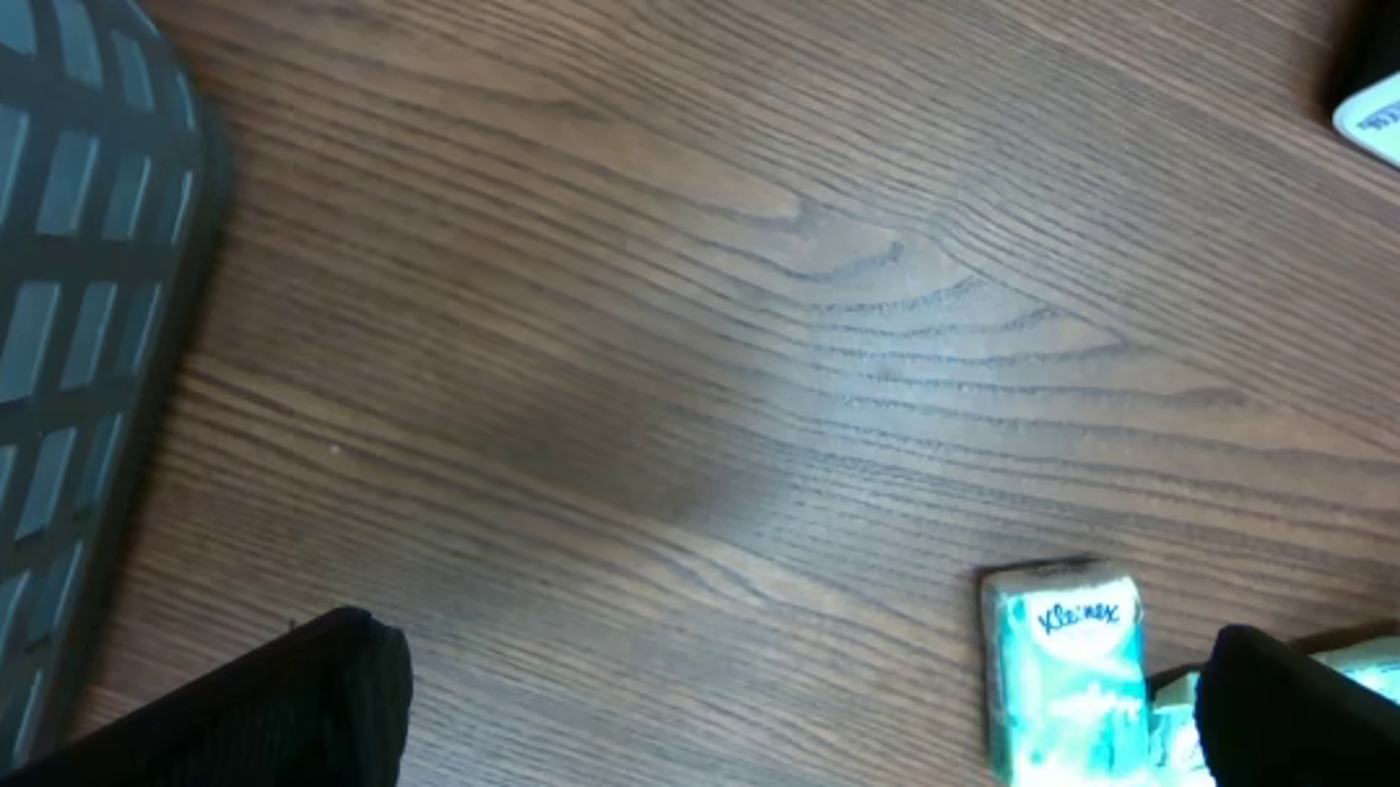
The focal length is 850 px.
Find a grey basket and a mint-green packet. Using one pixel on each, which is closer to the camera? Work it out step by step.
Grey basket: pixel (92, 154), depth ≈ 18.2 cm
Mint-green packet: pixel (1061, 609), depth ≈ 28.5 cm
Comparison: 18.2 < 28.5
Answer: grey basket
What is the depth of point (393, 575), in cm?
28.1
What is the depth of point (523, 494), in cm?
28.6
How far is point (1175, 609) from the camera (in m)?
0.322
